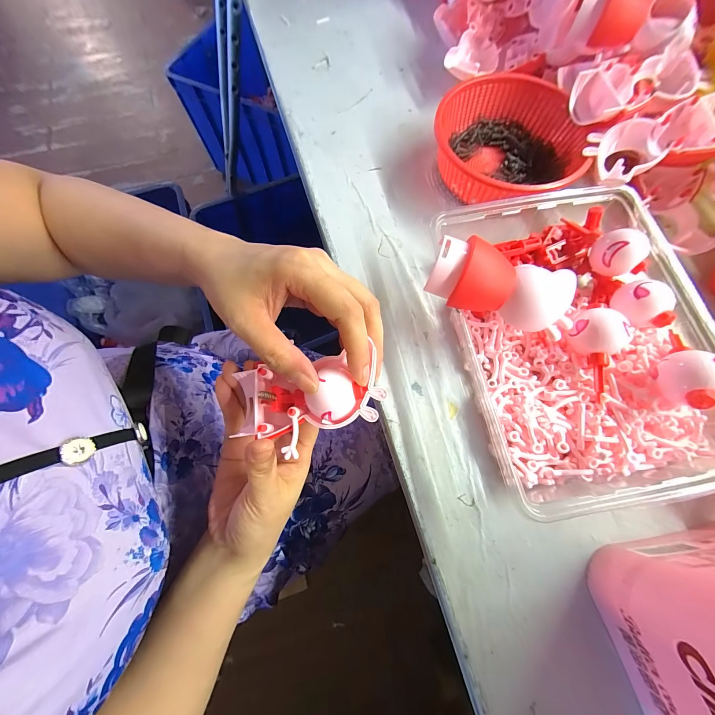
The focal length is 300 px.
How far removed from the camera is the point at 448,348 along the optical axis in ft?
0.82

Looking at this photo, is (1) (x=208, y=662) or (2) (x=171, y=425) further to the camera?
(2) (x=171, y=425)

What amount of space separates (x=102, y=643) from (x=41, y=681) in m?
0.03

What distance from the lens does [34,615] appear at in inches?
5.72

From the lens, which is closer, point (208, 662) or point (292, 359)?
point (292, 359)

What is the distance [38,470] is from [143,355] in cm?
18.5

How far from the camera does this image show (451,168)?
0.26 meters

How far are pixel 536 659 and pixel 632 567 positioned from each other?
83 millimetres

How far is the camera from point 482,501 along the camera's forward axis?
0.704ft

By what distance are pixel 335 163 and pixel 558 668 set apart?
1.430ft

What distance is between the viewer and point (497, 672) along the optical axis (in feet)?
0.61

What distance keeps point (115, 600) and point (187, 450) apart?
0.13 m

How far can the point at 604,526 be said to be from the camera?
211mm

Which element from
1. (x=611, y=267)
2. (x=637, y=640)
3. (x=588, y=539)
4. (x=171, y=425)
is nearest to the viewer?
(x=637, y=640)

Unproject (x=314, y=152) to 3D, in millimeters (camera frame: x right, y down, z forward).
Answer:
(-45, -213, 313)

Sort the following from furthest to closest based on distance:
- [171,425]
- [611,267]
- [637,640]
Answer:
[171,425]
[611,267]
[637,640]

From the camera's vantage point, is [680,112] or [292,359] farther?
[680,112]

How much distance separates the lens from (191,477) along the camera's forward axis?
290 mm

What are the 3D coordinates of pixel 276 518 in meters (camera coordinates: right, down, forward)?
(-0.058, 0.115, 0.216)

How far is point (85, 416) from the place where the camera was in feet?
0.65

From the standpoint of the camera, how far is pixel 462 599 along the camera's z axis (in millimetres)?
196

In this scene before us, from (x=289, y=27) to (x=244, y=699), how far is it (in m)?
1.30

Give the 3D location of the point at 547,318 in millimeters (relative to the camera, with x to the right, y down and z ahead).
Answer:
(129, -26, 204)
